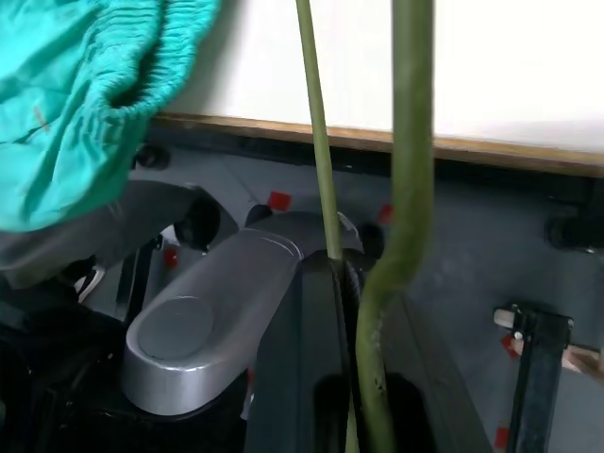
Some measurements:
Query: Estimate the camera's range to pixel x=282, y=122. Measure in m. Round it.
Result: Looks like 0.14 m.
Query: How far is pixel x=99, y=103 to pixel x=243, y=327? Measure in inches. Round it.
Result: Just about 7 in.
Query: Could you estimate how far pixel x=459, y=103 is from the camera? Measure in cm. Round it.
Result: Close to 12 cm.
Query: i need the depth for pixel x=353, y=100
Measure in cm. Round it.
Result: 13 cm or so.
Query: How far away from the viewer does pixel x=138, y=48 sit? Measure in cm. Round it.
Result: Depth: 13 cm.
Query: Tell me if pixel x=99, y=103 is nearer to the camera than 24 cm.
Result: Yes
